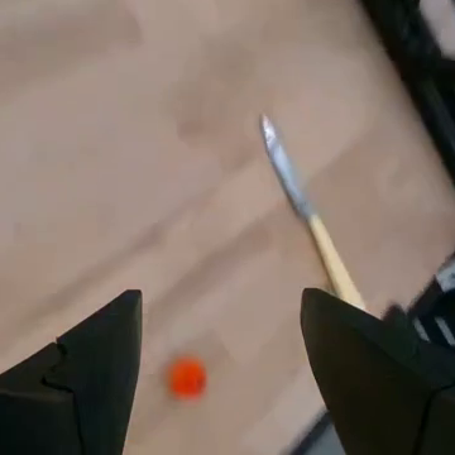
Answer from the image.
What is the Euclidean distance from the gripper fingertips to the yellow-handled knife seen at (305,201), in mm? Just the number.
323

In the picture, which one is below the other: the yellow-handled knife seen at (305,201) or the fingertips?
the fingertips

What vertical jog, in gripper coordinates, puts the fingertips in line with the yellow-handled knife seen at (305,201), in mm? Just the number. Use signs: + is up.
-55

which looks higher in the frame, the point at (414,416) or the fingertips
the fingertips

